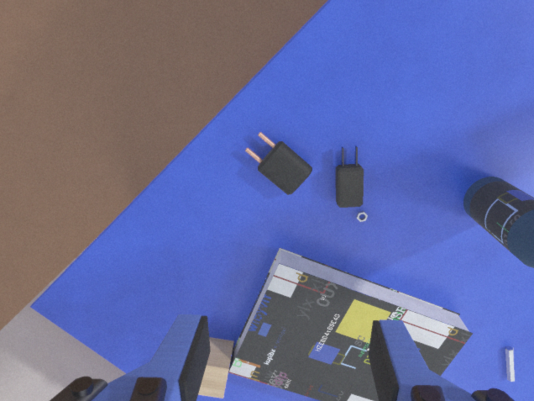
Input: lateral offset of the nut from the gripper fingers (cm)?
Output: Right: 7.0 centimetres
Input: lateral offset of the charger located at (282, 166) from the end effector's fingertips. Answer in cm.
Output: Left: 1.0 centimetres
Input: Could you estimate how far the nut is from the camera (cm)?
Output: 38.9 centimetres
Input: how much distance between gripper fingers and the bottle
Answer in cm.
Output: 25.4 centimetres
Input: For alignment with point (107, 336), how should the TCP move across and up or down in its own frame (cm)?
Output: Left: 22.0 centimetres, then down: 23.3 centimetres
